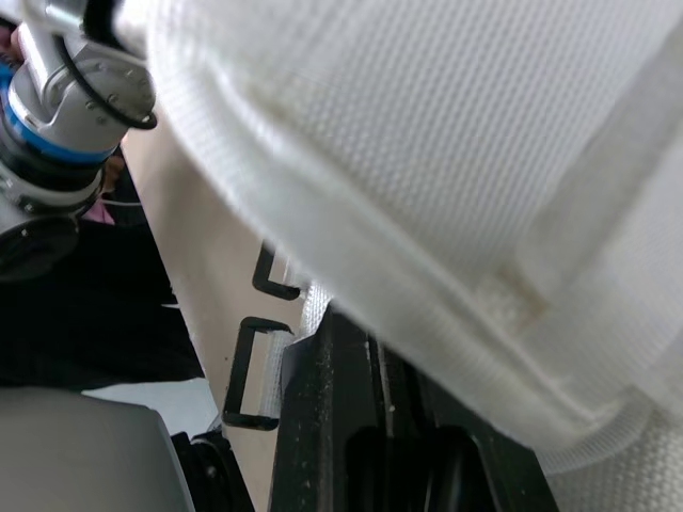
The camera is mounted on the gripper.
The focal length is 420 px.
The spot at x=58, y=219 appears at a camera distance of 28.5 centimeters.
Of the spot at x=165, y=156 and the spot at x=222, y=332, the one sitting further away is the spot at x=165, y=156.
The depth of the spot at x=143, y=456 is 26.5 centimeters.
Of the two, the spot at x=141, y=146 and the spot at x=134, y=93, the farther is the spot at x=141, y=146.
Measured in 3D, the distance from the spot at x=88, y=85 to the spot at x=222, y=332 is 14.9 centimeters.
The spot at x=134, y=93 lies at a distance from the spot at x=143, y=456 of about 22.2 centimeters.
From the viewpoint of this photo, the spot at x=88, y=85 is 20.8 centimeters away.
